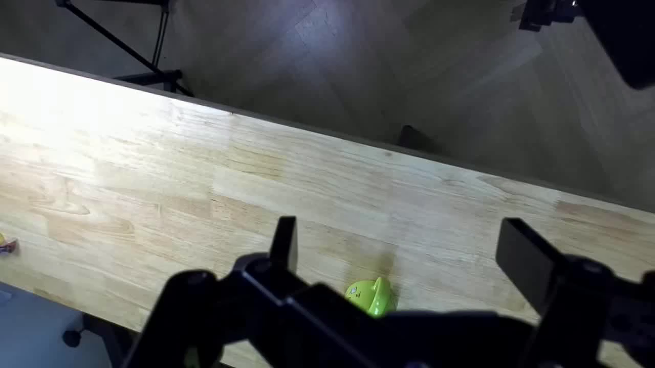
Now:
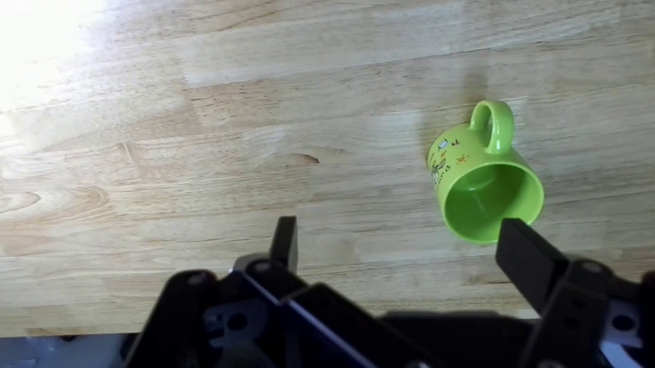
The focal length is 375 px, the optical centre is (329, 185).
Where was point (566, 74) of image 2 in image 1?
[441, 278]
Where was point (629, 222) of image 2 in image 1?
out of view
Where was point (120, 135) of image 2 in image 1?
[158, 199]
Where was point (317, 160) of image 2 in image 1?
hidden
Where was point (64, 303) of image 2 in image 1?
[71, 282]
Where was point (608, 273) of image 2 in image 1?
on the gripper
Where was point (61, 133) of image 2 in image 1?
[122, 183]
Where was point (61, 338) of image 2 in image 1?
hidden
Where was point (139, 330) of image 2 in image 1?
[114, 321]
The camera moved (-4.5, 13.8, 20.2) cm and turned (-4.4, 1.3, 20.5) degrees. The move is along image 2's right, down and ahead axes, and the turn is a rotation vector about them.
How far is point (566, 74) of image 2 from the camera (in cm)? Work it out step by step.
Match in image 1: (441, 278)
Lens distortion: small
With the camera's turn undone = (441, 278) rotated by (4.4, -1.3, -20.5) degrees = (451, 206)
Parallax in y = 206 - 74 = 132 px
Pixels from centre = 206 - 185 = 21 px
Depth = (focal length * move down - pixels from centre * move ahead) / parallax = (375 * 13.8 - 21 * 20.2) / 132 = (5175 - 424.2) / 132 = 4750.8 / 132 = 36.0 cm
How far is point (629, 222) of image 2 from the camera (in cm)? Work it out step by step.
Match in image 1: out of view, so can't triangulate
Estimated depth ≈ 43.3 cm
